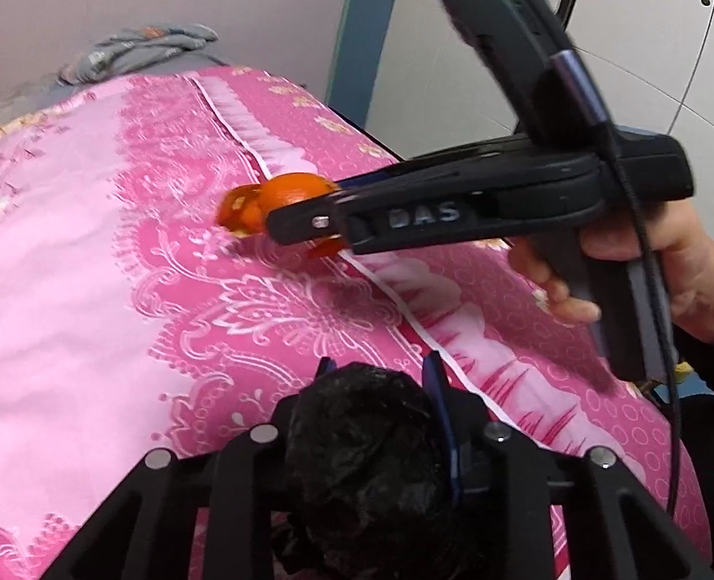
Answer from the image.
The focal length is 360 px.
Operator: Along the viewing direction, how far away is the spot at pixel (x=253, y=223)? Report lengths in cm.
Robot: Estimated at 17.9 centimeters.
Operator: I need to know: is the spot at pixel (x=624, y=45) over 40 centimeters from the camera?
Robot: yes
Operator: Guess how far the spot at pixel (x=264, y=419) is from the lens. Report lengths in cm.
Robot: It's about 13.5 centimeters away.
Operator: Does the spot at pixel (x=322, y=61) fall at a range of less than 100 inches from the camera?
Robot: yes
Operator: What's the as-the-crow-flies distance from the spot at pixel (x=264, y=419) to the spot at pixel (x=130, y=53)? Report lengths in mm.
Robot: It's about 1146 millimeters.
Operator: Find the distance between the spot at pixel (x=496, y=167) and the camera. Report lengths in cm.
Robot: I'd estimate 8.8 centimeters.
